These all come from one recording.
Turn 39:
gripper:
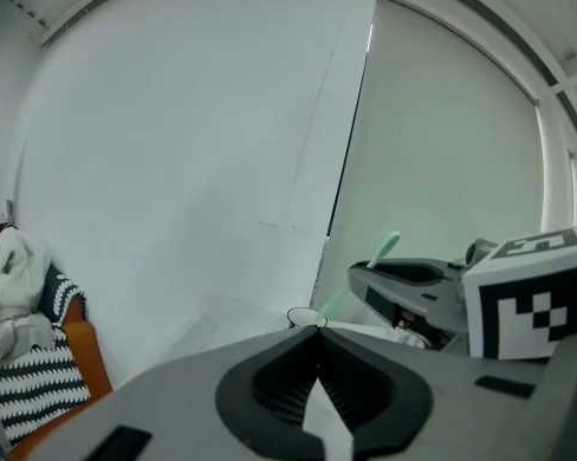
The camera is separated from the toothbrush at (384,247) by 15.3 cm.
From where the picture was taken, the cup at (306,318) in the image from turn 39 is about 31.3 cm away.
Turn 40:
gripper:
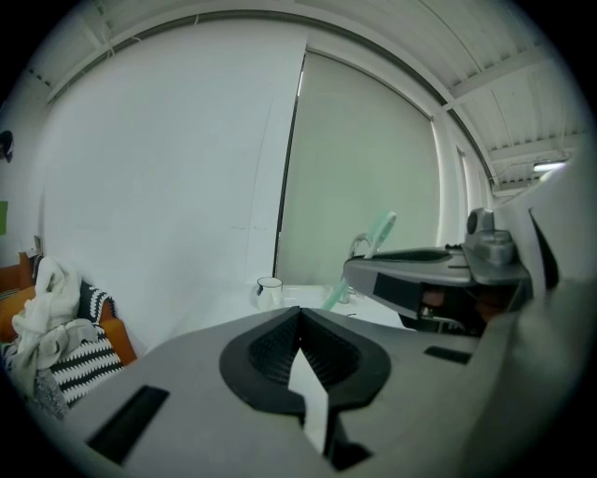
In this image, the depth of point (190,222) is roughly 41.5 cm.
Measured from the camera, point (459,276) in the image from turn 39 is 10.9 cm away.
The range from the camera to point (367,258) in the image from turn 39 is 53.4 cm.
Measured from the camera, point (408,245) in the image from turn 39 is 52.6 cm away.
